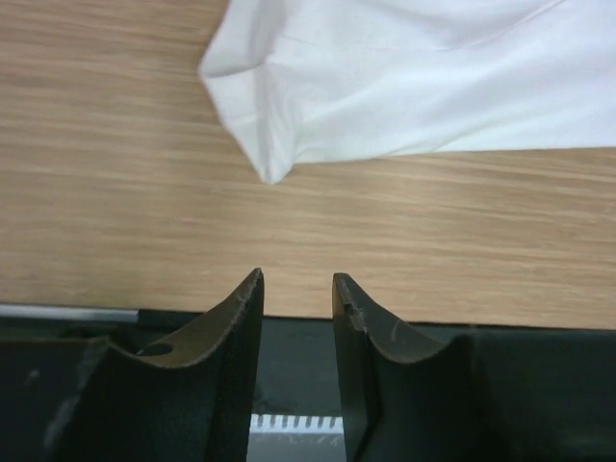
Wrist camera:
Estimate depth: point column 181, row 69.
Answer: About 21.2 cm
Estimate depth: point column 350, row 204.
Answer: About 25.6 cm
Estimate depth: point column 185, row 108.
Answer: About 22.1 cm
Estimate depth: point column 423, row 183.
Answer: About 25.3 cm
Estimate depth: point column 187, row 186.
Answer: About 24.2 cm
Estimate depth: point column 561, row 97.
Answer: About 23.5 cm
